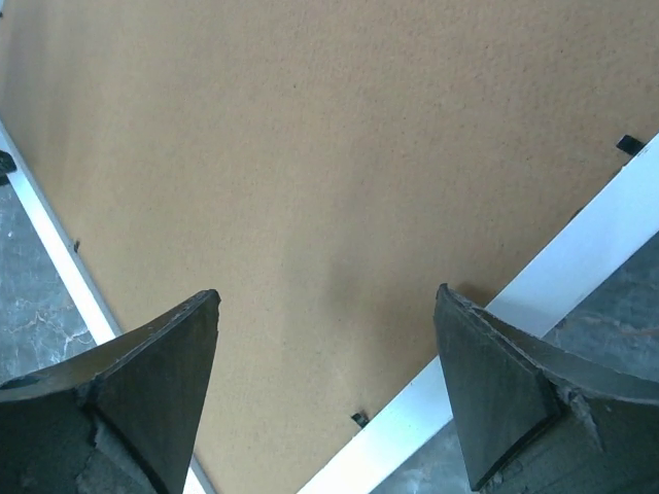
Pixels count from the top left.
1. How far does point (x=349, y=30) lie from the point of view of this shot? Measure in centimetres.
approx. 18.3 centimetres
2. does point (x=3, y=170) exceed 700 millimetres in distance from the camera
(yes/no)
no
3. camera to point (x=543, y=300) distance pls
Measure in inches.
approx. 5.6 inches
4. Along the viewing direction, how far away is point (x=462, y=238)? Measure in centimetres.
approx. 15.8 centimetres
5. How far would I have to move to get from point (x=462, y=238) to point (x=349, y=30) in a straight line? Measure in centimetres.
approx. 9.8 centimetres
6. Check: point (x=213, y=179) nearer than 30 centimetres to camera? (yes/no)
yes
